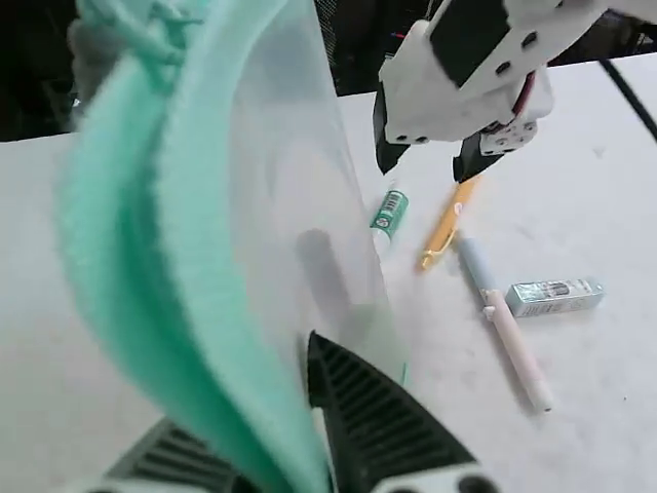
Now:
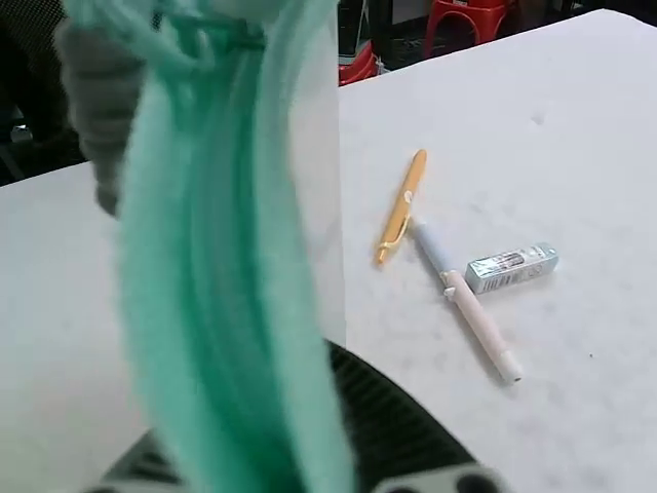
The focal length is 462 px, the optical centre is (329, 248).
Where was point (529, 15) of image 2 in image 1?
[594, 45]
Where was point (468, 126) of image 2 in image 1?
[527, 147]
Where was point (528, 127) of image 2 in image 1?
[588, 158]
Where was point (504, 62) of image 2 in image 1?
[571, 88]
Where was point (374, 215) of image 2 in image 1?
[421, 221]
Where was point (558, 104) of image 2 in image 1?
[622, 139]
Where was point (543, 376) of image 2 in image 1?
[573, 411]
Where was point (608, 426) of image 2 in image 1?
[632, 472]
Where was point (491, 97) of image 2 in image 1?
[554, 121]
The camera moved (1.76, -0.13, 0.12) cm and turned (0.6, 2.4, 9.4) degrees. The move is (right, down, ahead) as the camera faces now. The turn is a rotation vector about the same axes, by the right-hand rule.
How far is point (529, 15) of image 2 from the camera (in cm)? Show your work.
Match in image 1: (594, 45)
Lens distortion: small
Without the rotation = (594, 45) rotated by (-0.6, -2.4, -9.4) degrees = (533, 17)
Parallax in x = 533 - 529 = 4 px, too small to triangulate
Depth by eye: about 170.5 cm
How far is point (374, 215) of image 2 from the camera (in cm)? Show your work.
Match in image 1: (421, 221)
Lens distortion: small
Without the rotation = (421, 221) rotated by (-0.6, -2.4, -9.4) degrees = (396, 213)
Parallax in x = 396 - 374 = 22 px
Pixels from centre = 396 - 329 = 67 px
Depth = (focal length * move right - pixels from centre * move ahead) / parallax = (462 * 1.76 - 67 * 0.12) / 22 = (813.12 - 8.04) / 22 = 805.08 / 22 = 36.6 cm
